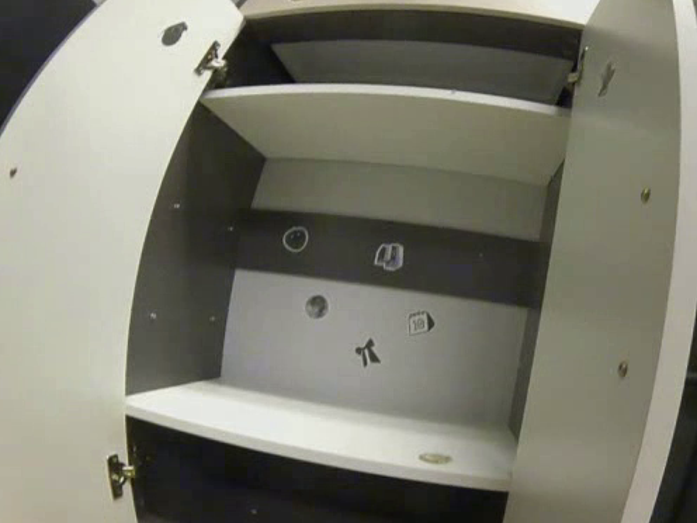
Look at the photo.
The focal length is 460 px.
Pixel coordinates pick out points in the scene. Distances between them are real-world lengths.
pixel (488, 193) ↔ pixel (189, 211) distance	44.4 cm
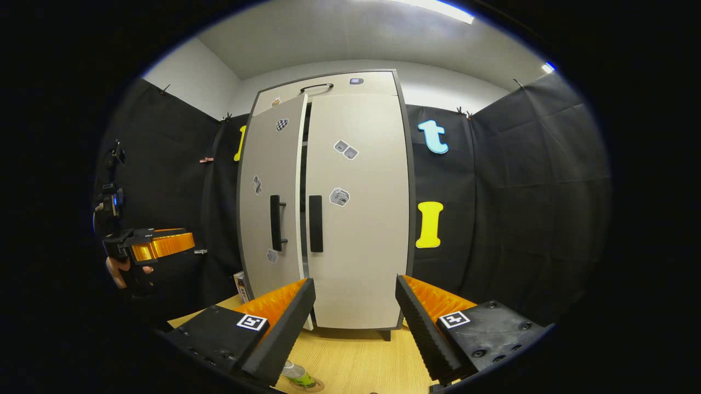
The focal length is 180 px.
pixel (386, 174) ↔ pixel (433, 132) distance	90.6 cm
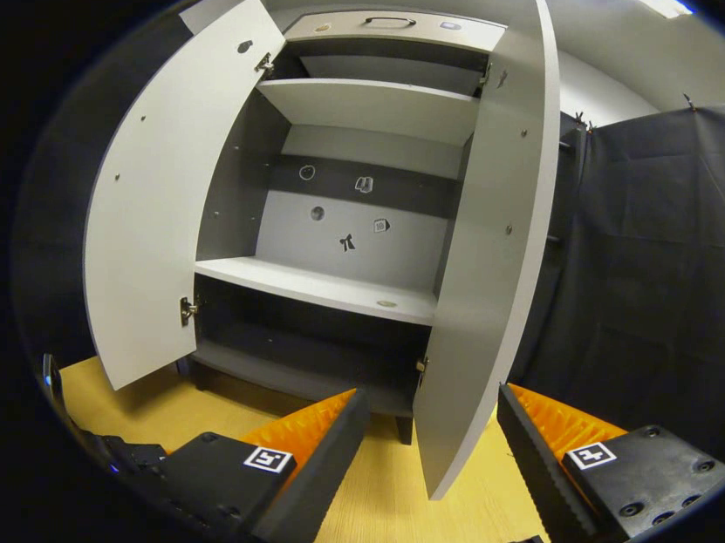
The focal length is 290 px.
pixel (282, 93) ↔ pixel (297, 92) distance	4.1 cm
